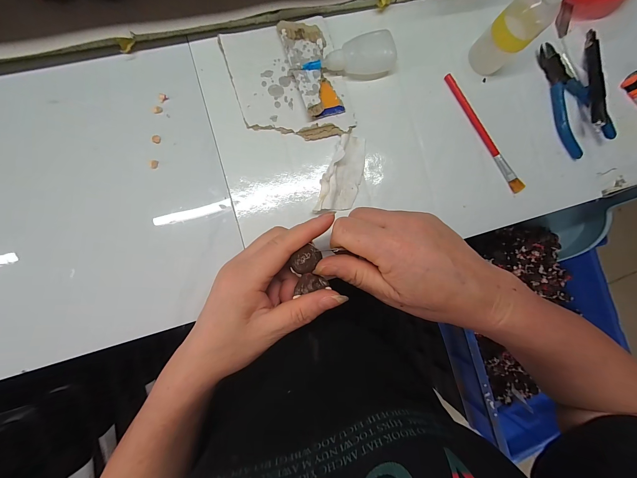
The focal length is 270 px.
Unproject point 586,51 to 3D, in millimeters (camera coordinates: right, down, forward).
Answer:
(306, -214, 306)

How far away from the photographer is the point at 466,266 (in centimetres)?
18.6

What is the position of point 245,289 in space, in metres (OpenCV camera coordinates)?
(-0.049, 0.035, 0.182)

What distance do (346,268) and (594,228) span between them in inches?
28.70

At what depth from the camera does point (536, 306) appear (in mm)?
195

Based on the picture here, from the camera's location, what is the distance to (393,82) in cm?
27.7

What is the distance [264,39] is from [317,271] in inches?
9.06

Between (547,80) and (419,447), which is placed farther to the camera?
(547,80)

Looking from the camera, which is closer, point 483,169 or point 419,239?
point 419,239

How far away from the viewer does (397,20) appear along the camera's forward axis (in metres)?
0.28

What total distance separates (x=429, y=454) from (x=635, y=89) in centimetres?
45.4

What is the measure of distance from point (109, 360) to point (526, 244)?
0.90 meters

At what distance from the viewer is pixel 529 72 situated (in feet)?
0.95

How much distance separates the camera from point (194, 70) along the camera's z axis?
0.25 metres

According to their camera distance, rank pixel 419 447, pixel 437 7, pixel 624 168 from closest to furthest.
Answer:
pixel 419 447, pixel 437 7, pixel 624 168

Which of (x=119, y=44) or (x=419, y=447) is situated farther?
(x=119, y=44)

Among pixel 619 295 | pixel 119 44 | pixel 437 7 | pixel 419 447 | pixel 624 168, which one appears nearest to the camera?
pixel 419 447

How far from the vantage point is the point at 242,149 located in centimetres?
25.4

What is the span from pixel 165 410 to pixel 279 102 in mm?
277

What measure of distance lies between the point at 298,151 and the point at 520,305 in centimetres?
22.1

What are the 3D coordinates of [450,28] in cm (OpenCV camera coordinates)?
(13.9, -22.2, 28.2)

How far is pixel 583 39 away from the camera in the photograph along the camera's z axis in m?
0.31

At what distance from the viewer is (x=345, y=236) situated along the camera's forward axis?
18.8 centimetres
